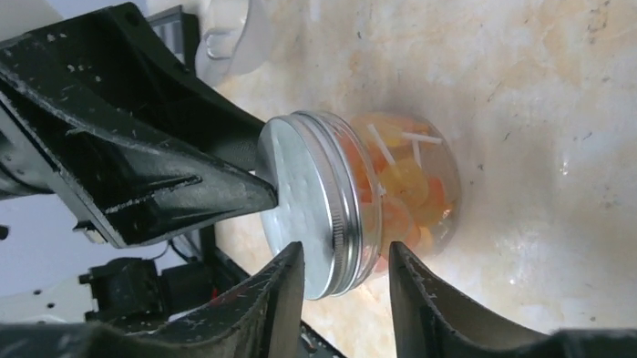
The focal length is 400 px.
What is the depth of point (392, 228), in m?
0.162
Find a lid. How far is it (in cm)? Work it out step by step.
Position in the image: (302, 165)
Opposite edges: (292, 115), (323, 296)
Size in the image = sqrt((323 - 292)**2 + (296 - 115)**2) = 184 px
Real size ~ 7.5 cm
Distance = focal length * real size / size in the image = 400 * 7.5 / 184 = 16.3 cm
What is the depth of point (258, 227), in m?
0.402
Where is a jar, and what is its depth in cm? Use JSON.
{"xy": [364, 176], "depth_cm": 15.1}
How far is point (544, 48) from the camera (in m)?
0.142
